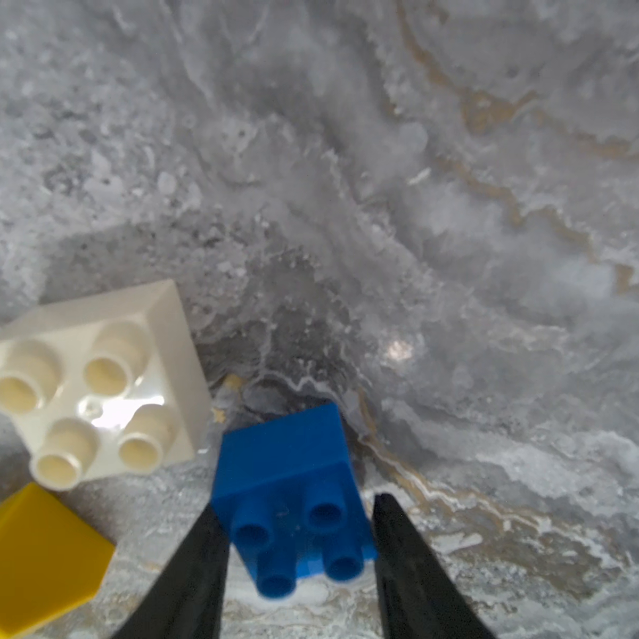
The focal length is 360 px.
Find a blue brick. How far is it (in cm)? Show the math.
Position in the image: (287, 504)
Opposite edges: (221, 523), (356, 487)
Apparent size = sqrt((356 - 221)**2 + (523 - 487)**2) = 140 px
True size ~ 3.2 cm
Distance = focal length * true size / apparent size = 360 * 3.2 / 140 = 8.2 cm
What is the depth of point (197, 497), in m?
0.103
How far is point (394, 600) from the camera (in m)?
0.082
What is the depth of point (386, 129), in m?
0.071
